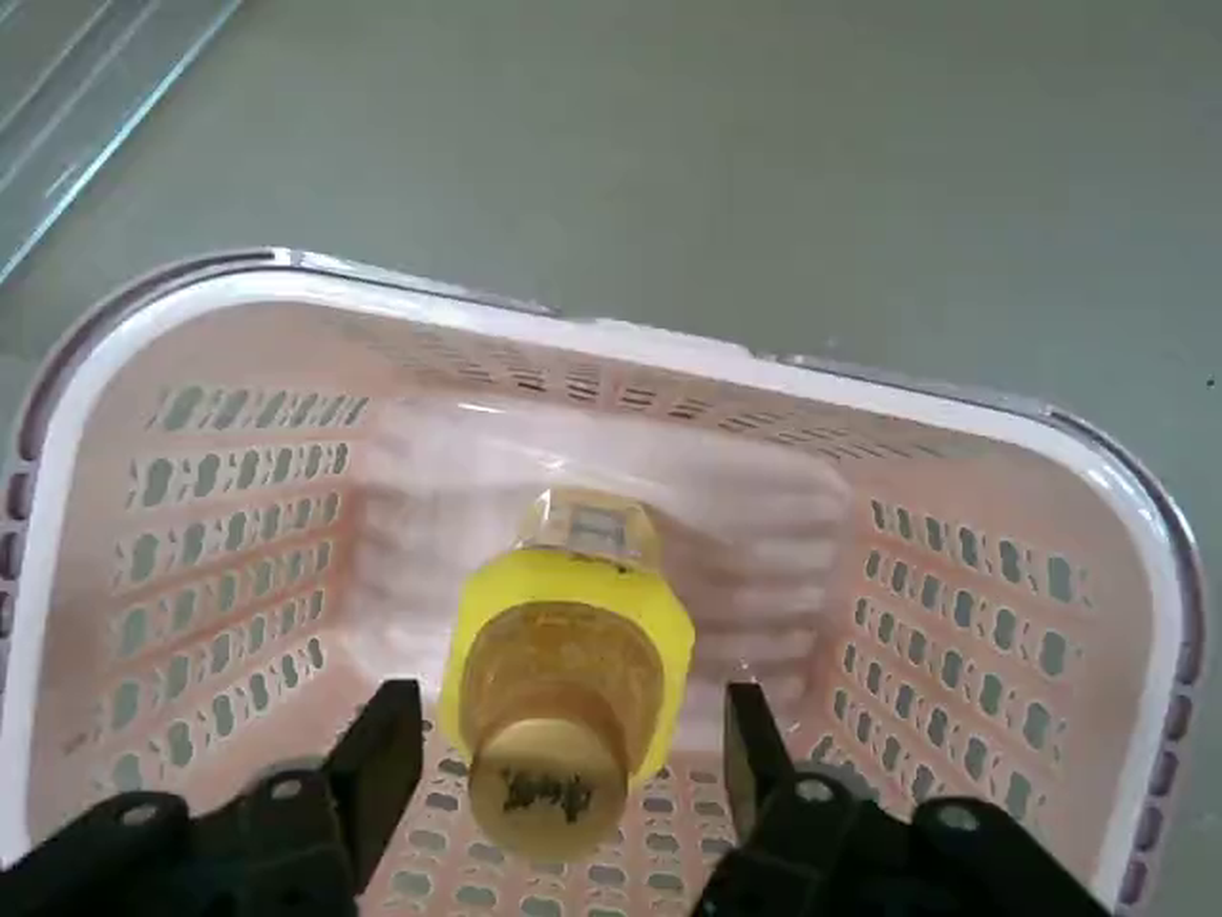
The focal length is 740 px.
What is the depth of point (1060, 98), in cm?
34.2
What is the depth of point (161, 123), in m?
0.33
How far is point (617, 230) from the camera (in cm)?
34.3
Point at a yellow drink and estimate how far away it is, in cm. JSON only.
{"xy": [564, 679], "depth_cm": 14.9}
